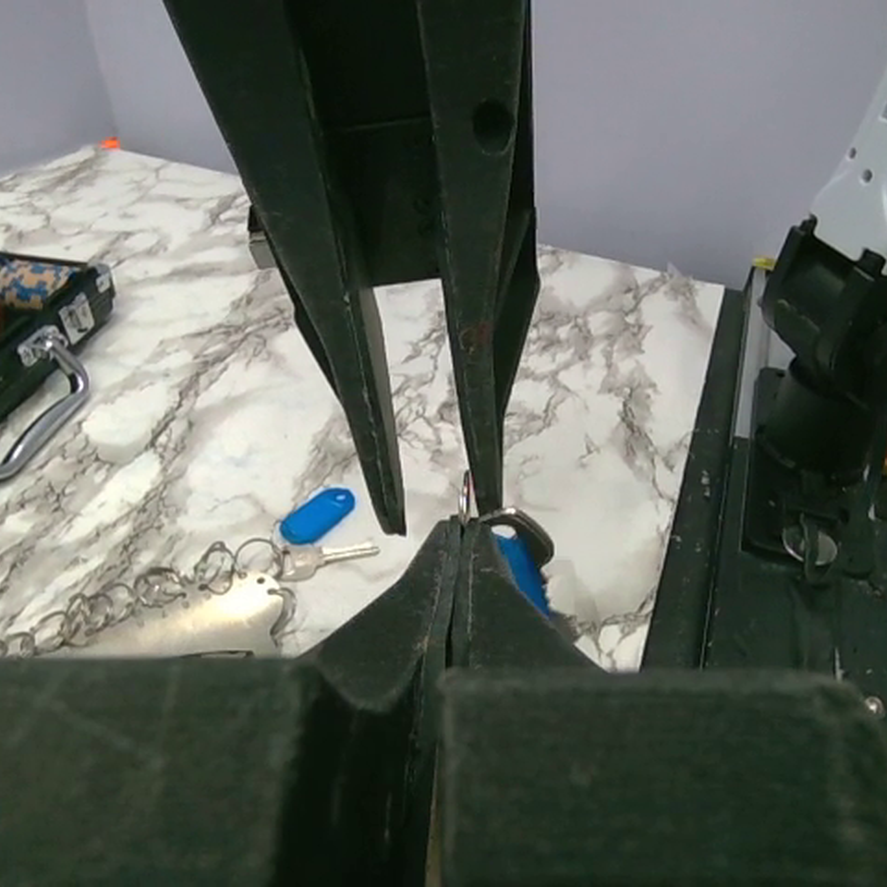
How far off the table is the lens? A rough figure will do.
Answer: 285mm
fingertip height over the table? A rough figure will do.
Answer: 176mm
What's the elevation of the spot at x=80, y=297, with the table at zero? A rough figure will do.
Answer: 37mm
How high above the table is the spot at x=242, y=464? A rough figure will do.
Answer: 0mm
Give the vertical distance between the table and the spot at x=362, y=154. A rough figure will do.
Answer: 230mm
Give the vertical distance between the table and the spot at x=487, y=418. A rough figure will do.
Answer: 193mm
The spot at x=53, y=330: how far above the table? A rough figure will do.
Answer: 35mm
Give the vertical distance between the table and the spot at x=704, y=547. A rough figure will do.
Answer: 0mm
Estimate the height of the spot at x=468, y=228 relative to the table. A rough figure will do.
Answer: 228mm
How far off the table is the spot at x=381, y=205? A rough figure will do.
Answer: 216mm
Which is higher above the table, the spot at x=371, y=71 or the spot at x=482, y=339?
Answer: The spot at x=371, y=71
